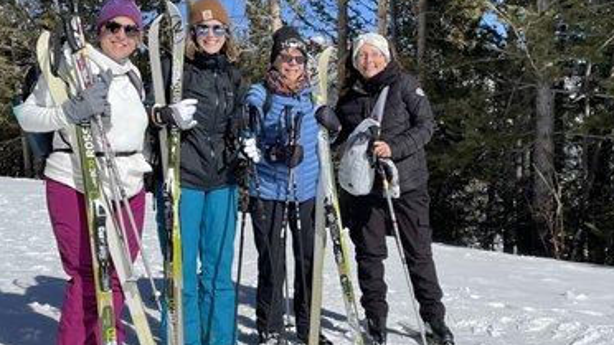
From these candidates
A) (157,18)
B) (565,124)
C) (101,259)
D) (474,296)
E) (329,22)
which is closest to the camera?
(101,259)

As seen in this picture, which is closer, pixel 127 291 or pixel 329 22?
pixel 127 291

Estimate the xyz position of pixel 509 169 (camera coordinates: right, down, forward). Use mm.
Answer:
(4262, -68, 14440)

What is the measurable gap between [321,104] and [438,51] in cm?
1301

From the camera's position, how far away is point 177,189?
12.6 ft

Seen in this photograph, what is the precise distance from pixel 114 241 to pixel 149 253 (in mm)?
4896

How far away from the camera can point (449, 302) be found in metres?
5.94

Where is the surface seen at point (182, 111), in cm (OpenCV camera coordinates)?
(-66, -32, 362)

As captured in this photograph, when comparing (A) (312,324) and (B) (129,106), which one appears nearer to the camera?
(B) (129,106)

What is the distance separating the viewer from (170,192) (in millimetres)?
3811

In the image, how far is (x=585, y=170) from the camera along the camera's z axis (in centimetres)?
1403

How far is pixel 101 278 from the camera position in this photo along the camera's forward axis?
3319 mm

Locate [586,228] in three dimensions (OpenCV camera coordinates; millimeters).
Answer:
(5154, 1035, 12603)

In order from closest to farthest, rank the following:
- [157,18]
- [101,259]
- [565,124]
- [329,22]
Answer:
[101,259]
[157,18]
[565,124]
[329,22]

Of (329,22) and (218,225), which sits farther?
(329,22)

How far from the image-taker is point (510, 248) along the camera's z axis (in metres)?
17.6

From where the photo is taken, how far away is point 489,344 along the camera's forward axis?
15.2ft

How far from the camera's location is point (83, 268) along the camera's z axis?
3.42 meters

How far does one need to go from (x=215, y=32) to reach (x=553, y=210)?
389 inches

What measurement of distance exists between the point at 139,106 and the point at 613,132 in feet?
35.1

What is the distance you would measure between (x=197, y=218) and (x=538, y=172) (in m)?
8.90

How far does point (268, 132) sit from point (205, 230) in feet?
2.26

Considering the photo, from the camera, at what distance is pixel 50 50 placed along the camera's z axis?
3298 millimetres
